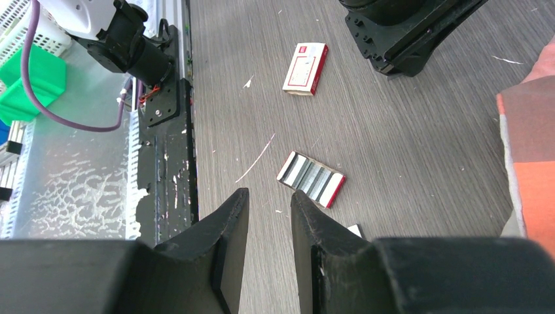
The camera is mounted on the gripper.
(1) Guess how far the small white-and-red box located at (311, 52) is from the lens.
[A] 179 mm
[B] 357 mm
Solution: [B] 357 mm
(2) In the real world, how wide is the small white-and-red box located at (311, 52)?
[A] 72 mm
[B] 42 mm
Solution: [B] 42 mm
